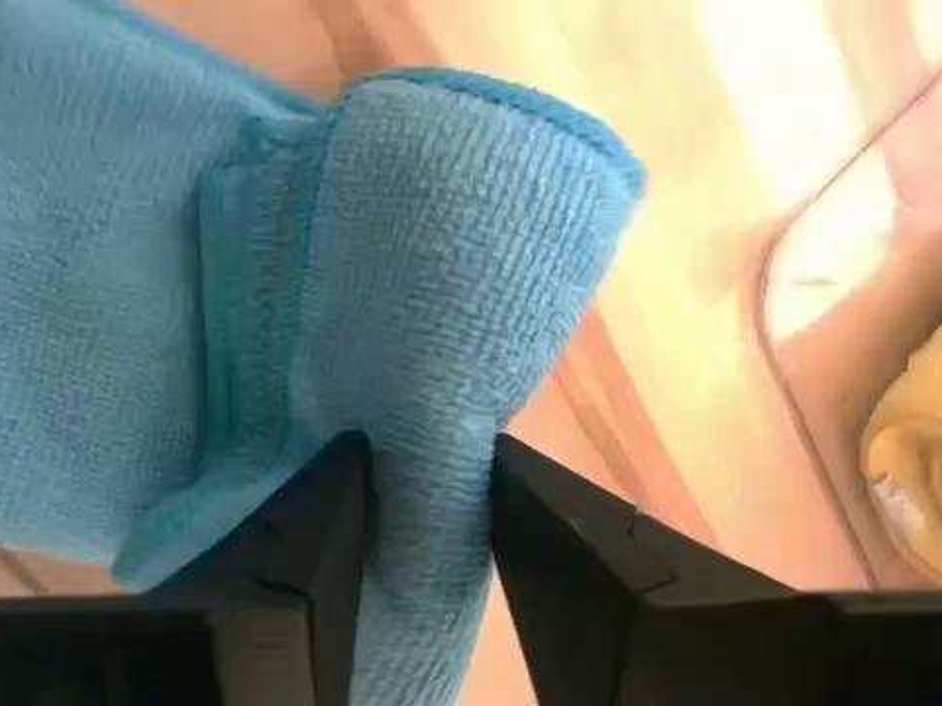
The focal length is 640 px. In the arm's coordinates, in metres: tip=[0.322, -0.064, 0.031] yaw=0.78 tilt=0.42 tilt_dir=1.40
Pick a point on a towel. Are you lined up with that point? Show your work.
Towel: pixel (939, 430)
Spot straight below the gripper: (369, 413)
Offset right in the image ~ 0.178 m
Offset up in the image ~ -0.015 m
Image right, in the arm's axes = (cos(yaw), sin(yaw)) = (cos(0.78), sin(0.78)) = (0.711, 0.703)
Image up, in the arm's axes = (-sin(yaw), cos(yaw)) = (-0.703, 0.711)
Move = offset right * image right + offset up * image up = 0.178 * (0.711, 0.703) + (-0.015) * (-0.703, 0.711) = (0.137, 0.114) m
Target = tip + move = (0.322, -0.064) + (0.137, 0.114) = (0.459, 0.050) m
Distance to move = sqrt(0.137**2 + 0.114**2) = 0.178 m
Lined up (within 0.02 m)? 0.178 >= 0.02, so no
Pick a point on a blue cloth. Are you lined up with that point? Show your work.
Blue cloth: pixel (132, 267)
Spot straight below the gripper: (369, 413)
Offset right in the image ~ -0.050 m
Offset up in the image ~ 0.032 m
Image right, in the arm's axes = (cos(yaw), sin(yaw)) = (cos(0.78), sin(0.78)) = (0.711, 0.703)
Image up, in the arm's axes = (-sin(yaw), cos(yaw)) = (-0.703, 0.711)
Move = offset right * image right + offset up * image up = -0.050 * (0.711, 0.703) + 0.032 * (-0.703, 0.711) = (-0.058, -0.012) m
Target = tip + move = (0.322, -0.064) + (-0.058, -0.012) = (0.264, -0.076) m
Distance to move = sqrt((-0.058)**2 + (-0.012)**2) = 0.059 m
Lined up (within 0.02 m)? 0.059 >= 0.02, so no
